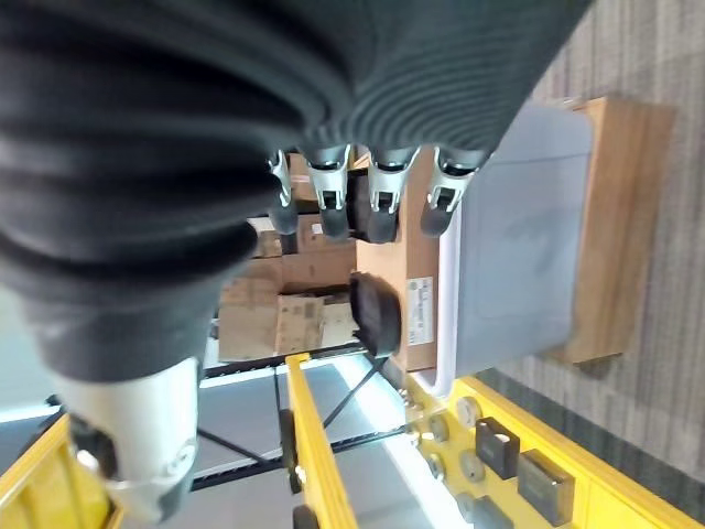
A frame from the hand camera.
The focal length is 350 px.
1. What's the depth of the point at (x=394, y=287) in this frame?
about 64.4 centimetres
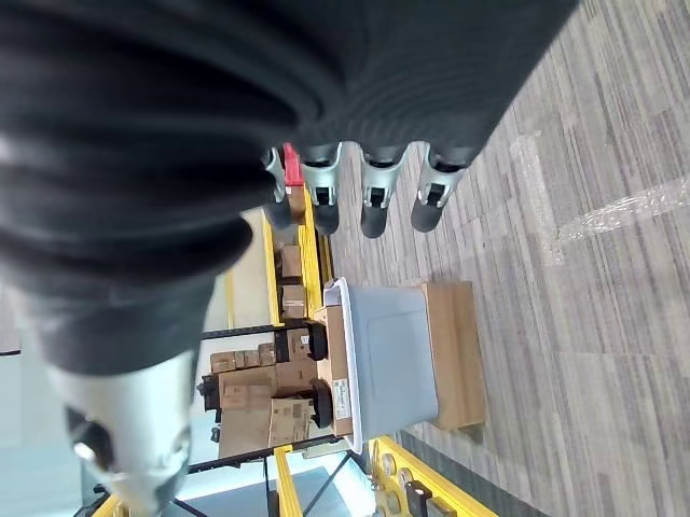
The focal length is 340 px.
2. What's the depth of the point at (x=581, y=405) in this frame?
about 86.0 centimetres
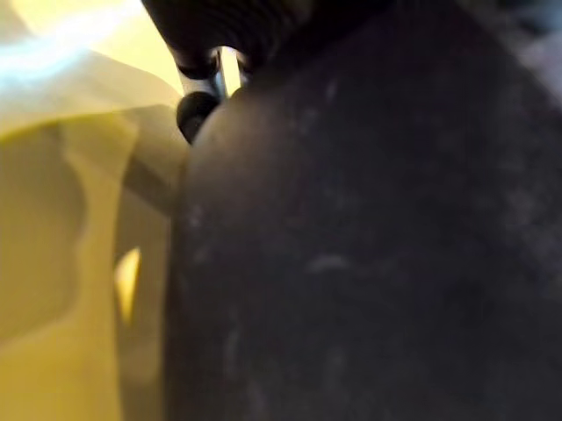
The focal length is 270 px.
3. What's the depth of the point at (x=370, y=366) in this frame?
about 4.0 centimetres
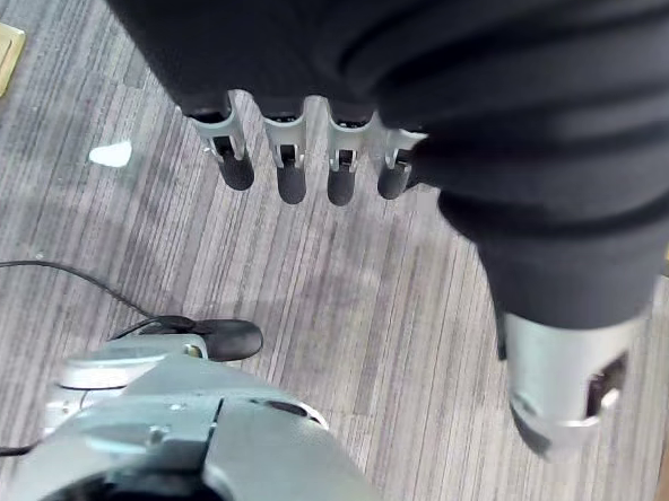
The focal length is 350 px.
4. What's the depth of the point at (x=96, y=88) in this frame?
about 57.4 centimetres
